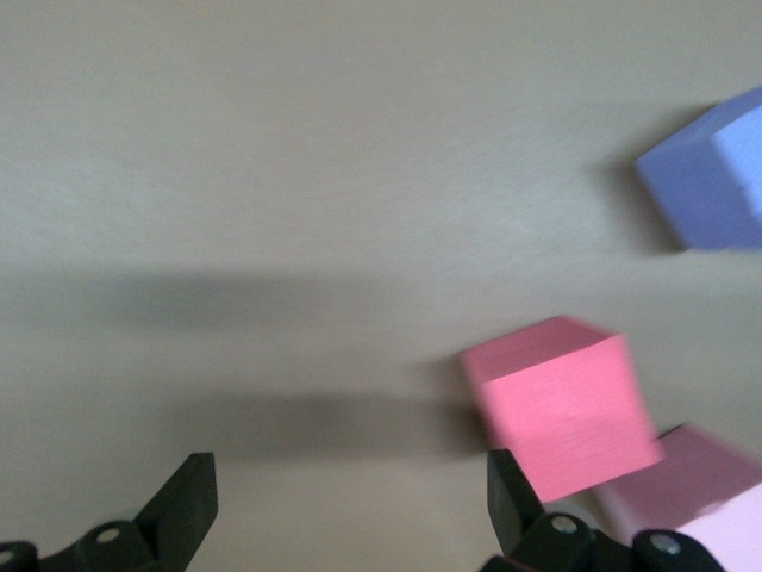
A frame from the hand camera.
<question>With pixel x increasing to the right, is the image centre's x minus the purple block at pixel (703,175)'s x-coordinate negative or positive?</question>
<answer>negative</answer>
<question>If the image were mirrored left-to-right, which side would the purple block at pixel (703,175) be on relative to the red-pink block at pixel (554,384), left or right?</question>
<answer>left</answer>
